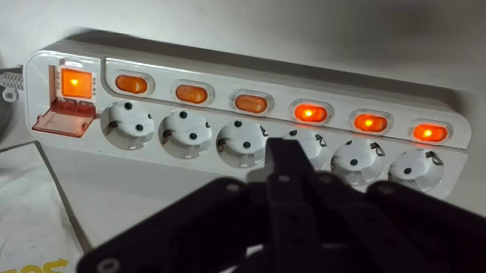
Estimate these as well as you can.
- Can you estimate how wide the lit square main switch actually is (m)? Leave out the unit.
= 0.023
- What depth would a depth sensor at the camera report for the lit square main switch (m)? Leave out the unit.
= 0.260
